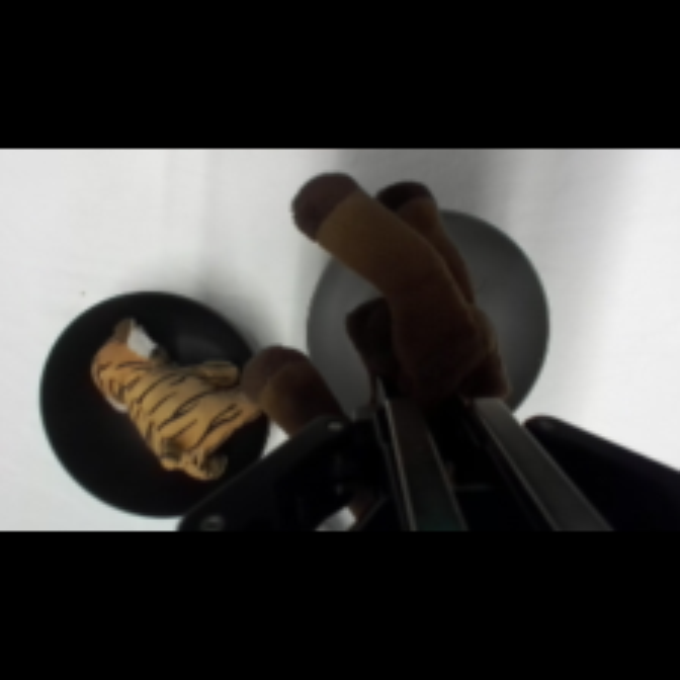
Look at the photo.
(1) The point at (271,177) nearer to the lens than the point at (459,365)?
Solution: No
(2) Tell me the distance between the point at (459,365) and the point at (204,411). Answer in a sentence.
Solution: The distance is about 0.203 m.
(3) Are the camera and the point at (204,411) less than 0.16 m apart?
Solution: No
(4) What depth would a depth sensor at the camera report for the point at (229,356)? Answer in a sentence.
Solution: I'd say 0.329 m.
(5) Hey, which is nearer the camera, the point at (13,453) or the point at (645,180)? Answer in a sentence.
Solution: It looks like the point at (645,180) is nearer.
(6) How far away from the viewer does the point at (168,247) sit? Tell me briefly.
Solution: About 0.321 m from the camera.
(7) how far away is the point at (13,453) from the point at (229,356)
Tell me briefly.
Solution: Close to 0.235 m.
